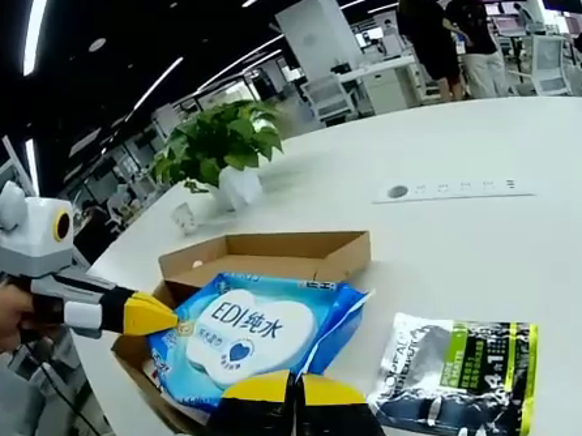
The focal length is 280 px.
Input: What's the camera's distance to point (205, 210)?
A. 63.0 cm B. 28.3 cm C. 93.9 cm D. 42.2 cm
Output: C. 93.9 cm
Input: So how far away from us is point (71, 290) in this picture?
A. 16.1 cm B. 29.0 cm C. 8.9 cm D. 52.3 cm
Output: A. 16.1 cm
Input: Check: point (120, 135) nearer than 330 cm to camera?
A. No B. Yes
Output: A. No
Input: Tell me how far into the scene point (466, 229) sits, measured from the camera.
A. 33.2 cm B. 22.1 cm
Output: A. 33.2 cm
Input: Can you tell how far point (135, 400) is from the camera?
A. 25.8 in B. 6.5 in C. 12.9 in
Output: C. 12.9 in
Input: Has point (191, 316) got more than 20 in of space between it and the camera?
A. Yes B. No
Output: B. No
